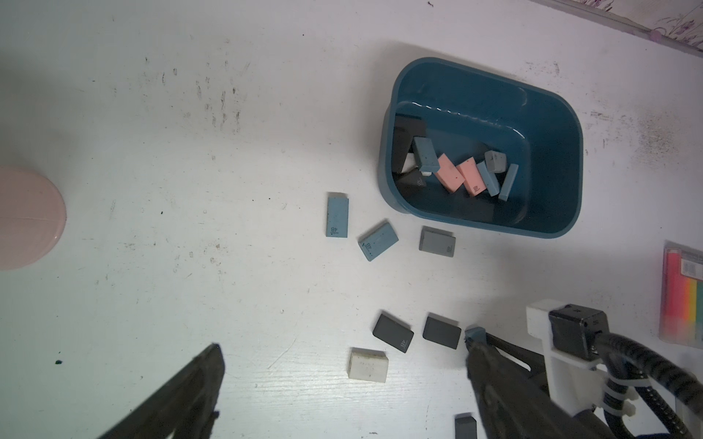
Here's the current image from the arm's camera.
### To place a cup beside the dark eraser located at (389,330) on the side away from the light blue eraser located at (511,174), should it go right or left of the dark eraser located at (389,330) in the image?
left

### Which side of the light blue eraser located at (511,174), left or right as the camera sees it, would you poke so that it slides farther from the dark eraser located at (389,330)?
left

